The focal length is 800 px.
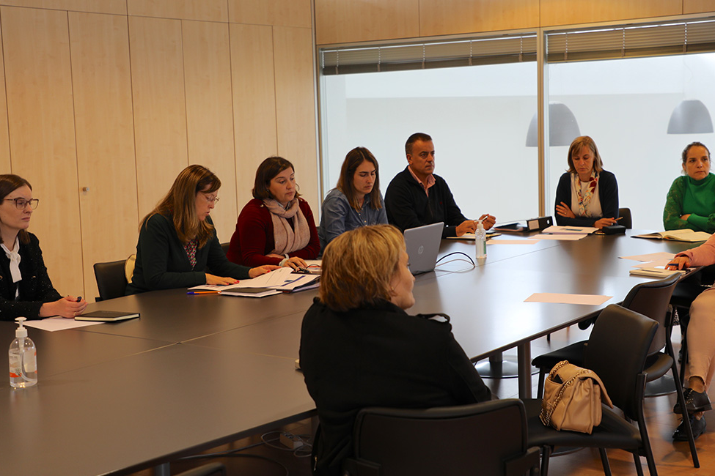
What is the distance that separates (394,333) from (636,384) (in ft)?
3.39

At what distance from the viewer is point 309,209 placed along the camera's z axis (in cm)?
503

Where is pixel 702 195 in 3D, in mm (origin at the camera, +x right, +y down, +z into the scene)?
(2364, -289, 5421)

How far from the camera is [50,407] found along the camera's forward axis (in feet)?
7.21

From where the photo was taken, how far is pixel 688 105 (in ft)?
21.7

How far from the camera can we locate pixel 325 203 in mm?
4741

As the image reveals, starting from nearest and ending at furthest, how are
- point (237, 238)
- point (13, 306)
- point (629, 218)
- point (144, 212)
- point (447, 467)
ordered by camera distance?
point (447, 467) < point (13, 306) < point (237, 238) < point (629, 218) < point (144, 212)

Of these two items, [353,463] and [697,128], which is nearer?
[353,463]

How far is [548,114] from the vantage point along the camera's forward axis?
7.34 metres

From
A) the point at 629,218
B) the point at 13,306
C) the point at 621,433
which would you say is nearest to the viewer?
the point at 621,433

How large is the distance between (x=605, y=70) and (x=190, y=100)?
3.73m

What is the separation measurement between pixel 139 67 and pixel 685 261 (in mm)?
4806

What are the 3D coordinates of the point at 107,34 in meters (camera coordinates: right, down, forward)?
(-2.09, -1.70, 6.63)

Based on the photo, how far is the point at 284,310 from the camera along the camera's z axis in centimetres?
337

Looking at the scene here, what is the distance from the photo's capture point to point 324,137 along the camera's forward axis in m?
8.48

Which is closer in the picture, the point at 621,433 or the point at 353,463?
the point at 353,463

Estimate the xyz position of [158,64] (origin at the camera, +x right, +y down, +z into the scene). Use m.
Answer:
(-1.76, -1.53, 6.98)

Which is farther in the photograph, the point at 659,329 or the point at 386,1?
the point at 386,1

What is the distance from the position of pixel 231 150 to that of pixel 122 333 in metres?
4.66

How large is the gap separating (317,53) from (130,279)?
4800 millimetres

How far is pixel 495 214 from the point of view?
7.72 m

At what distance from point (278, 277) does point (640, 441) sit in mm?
1995

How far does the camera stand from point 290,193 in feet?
15.2
